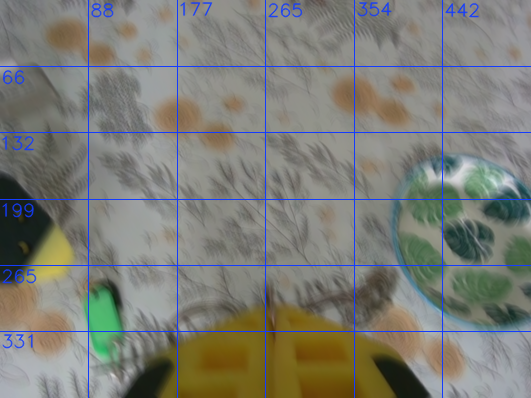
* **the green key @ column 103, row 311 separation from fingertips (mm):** 189
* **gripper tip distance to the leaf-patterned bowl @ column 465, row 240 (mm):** 241
